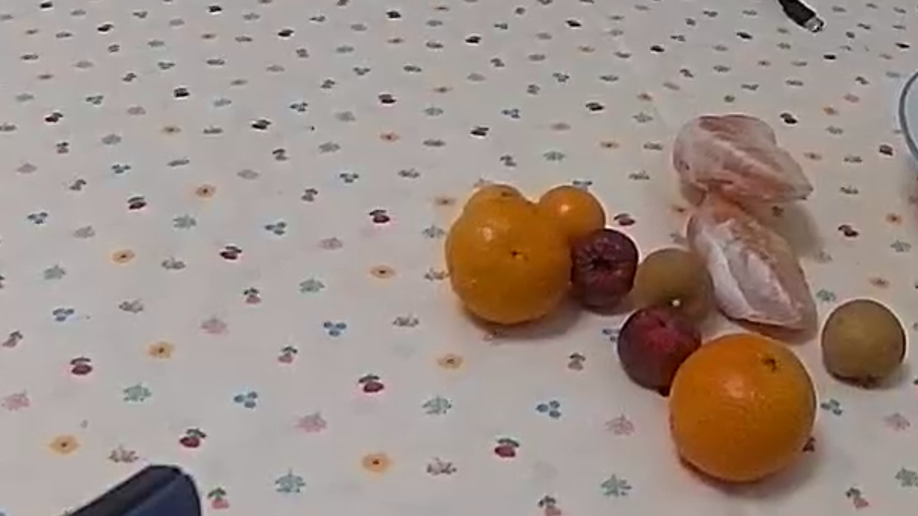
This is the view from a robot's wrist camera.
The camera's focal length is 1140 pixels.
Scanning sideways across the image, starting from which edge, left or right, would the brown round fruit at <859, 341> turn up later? Left.
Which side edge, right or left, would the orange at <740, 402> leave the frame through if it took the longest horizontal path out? Left.
